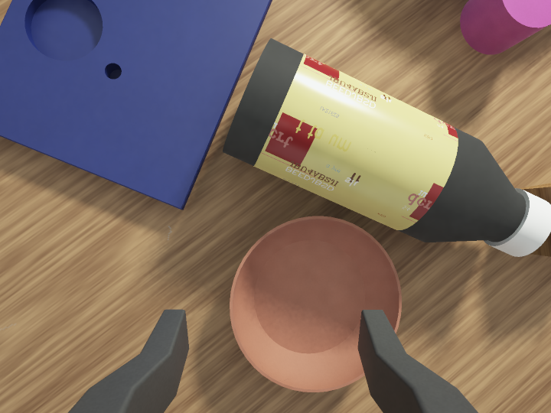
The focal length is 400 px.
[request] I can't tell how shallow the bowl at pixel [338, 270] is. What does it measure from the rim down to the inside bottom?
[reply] About 0.016 m.
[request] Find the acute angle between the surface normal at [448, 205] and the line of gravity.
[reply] About 27 degrees.
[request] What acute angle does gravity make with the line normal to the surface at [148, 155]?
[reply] About 0 degrees.
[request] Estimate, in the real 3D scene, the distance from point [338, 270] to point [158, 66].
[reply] About 0.131 m.
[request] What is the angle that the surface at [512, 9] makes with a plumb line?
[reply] About 89 degrees.
